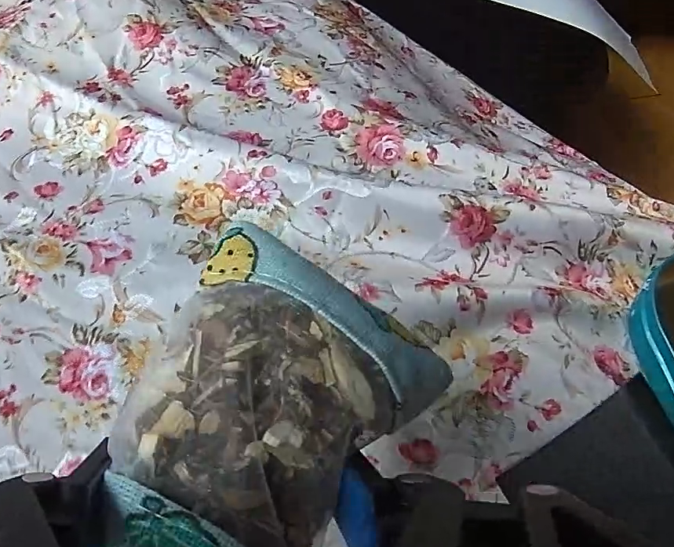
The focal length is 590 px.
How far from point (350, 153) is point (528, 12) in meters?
0.38

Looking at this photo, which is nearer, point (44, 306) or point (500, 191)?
point (44, 306)

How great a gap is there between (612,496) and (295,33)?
1.034 ft

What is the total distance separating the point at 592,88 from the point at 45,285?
51.2cm

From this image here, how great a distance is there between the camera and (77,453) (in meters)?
0.21

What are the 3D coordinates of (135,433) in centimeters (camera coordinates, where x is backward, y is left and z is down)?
(-10.7, 3.9, 3.2)

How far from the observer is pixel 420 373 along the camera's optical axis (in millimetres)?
145

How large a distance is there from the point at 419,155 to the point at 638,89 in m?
0.84

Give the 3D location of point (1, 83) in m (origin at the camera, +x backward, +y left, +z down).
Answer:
(-0.307, 0.202, -0.123)

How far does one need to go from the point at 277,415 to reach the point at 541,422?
160mm

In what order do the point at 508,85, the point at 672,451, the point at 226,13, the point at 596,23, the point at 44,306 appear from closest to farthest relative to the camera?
the point at 672,451 < the point at 44,306 < the point at 226,13 < the point at 508,85 < the point at 596,23

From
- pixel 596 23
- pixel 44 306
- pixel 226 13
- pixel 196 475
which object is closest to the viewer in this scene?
pixel 196 475

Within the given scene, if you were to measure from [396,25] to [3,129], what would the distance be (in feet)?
1.18

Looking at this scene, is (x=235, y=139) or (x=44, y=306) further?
(x=235, y=139)

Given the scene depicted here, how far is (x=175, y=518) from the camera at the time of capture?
9.6 centimetres

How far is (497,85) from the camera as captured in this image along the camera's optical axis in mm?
483

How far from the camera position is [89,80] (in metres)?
0.32

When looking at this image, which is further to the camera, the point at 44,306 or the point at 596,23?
the point at 596,23

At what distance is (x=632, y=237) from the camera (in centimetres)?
28.3

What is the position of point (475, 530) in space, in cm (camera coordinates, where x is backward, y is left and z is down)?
(-9.3, -2.6, 4.4)

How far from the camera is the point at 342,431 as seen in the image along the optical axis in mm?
117

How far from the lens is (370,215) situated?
0.886 feet

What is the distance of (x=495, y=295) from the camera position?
0.25 metres
